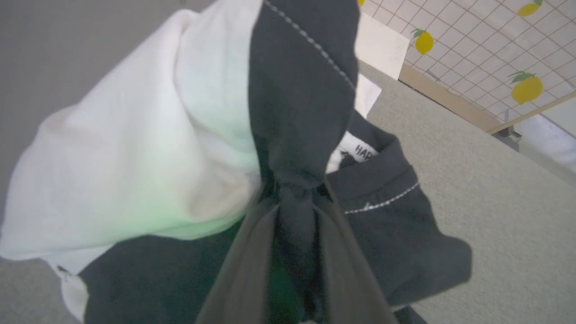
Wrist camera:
Say how far the spot at pixel (434, 38) is from the spot at pixel (436, 127). (in mm) Answer in JSON.
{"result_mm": 554}
Say how far the spot at pixel (489, 20) is from the spot at pixel (463, 199). (in mm) Answer in JSON.
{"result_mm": 611}
Say how far the spot at pixel (515, 305) is from the spot at pixel (420, 26). (in mm) Answer in JSON.
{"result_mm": 701}
camera to the spot at pixel (463, 199) distance pls
(in mm) Answer in JSON.
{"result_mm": 229}
please estimate depth for the spot at pixel (489, 20)
(in mm) Answer in JSON.
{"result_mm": 547}
